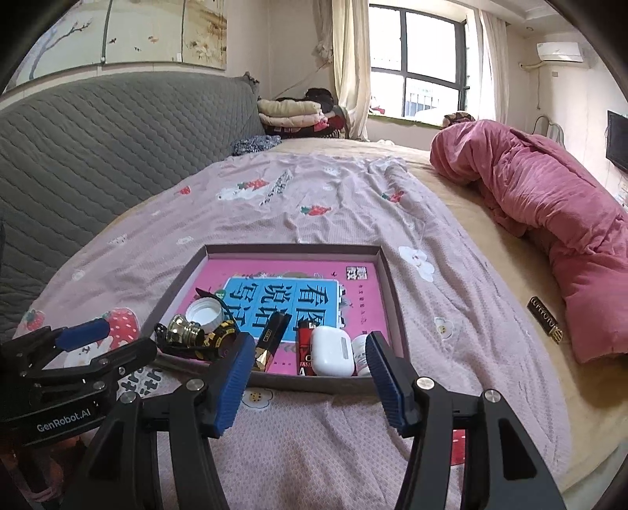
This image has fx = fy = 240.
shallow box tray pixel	column 387, row 275
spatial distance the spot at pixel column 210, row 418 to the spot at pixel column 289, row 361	19.0 centimetres
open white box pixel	Not visible
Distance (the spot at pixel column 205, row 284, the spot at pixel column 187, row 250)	12.9 centimetres
